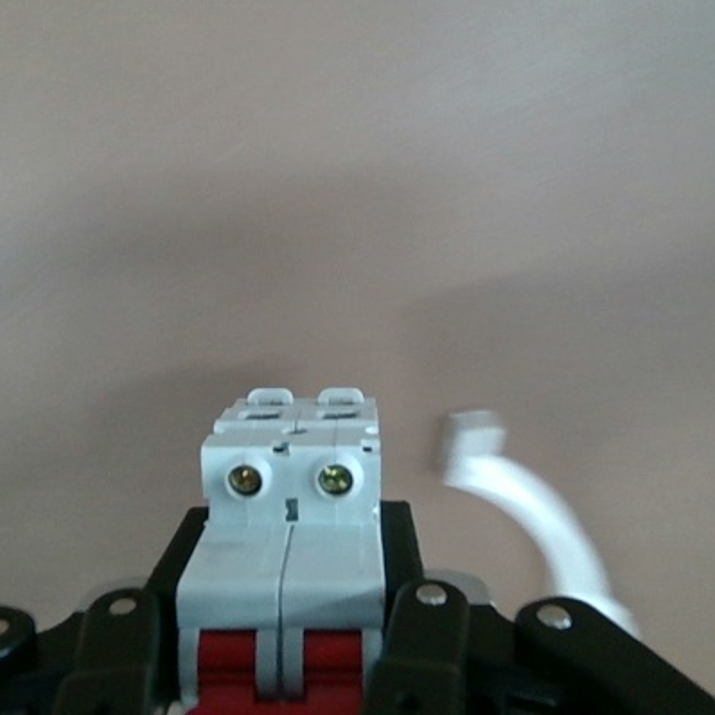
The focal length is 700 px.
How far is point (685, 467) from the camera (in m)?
0.257
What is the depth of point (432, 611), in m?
0.111
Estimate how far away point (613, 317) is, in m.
0.247
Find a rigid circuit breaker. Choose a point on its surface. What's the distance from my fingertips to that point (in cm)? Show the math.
Where the fingertips would meet: pixel (296, 539), depth: about 16.4 cm
Rigid circuit breaker: pixel (288, 566), depth: about 12.3 cm
Forward = object depth - fingertip depth = 12.3 - 16.4 = -4.1 cm
Right of the fingertips: about 0.1 cm
Down from the fingertips: about -1.0 cm
Straight-line distance = sqrt(forward^2 + right^2 + down^2) = sqrt((-4.1)^2 + 0.1^2 + (-1.0)^2) = 4.2 cm
